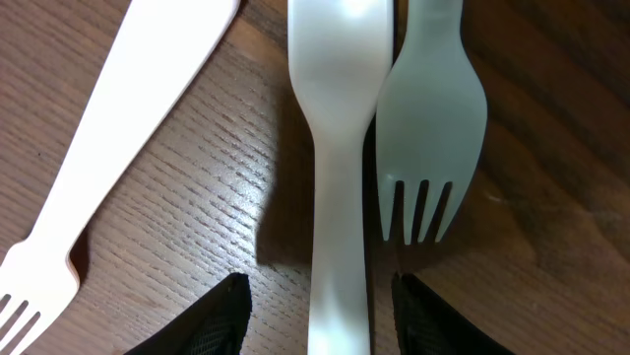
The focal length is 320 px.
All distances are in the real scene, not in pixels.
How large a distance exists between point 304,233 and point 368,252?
2.1 cm

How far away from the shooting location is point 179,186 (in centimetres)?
10.0

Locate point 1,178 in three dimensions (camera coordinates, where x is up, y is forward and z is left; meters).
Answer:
(0.000, 0.106, 0.106)

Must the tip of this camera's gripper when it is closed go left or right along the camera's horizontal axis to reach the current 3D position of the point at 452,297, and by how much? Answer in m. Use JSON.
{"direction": "right", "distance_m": 0.045}

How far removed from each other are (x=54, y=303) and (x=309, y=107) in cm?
12.1

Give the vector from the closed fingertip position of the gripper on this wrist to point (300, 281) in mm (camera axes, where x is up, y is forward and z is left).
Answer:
(-1, 12, 5)

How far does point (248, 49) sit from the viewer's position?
85 mm

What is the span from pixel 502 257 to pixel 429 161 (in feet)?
0.143

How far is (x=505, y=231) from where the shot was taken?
94mm

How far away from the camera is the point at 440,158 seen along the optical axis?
8.0cm

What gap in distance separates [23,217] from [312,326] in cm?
10.7

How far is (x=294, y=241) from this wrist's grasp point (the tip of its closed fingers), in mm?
17

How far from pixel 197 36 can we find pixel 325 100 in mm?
38

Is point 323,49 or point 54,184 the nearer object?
point 323,49

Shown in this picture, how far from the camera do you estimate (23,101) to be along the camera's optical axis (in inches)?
3.79

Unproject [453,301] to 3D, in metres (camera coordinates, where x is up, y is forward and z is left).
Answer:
(-0.040, 0.104, -0.044)

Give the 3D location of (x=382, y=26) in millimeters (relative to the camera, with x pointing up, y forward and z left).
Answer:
(36, 75, -15)

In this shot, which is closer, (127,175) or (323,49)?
(323,49)

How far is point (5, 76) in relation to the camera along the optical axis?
94 millimetres

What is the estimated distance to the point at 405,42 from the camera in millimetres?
78

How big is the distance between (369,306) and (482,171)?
57 mm

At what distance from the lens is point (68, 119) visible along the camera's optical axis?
0.097 meters

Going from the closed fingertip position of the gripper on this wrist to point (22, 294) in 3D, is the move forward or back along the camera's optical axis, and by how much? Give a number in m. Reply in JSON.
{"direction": "forward", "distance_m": 0.023}

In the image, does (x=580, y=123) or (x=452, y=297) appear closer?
(x=580, y=123)

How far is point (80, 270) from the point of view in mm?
116
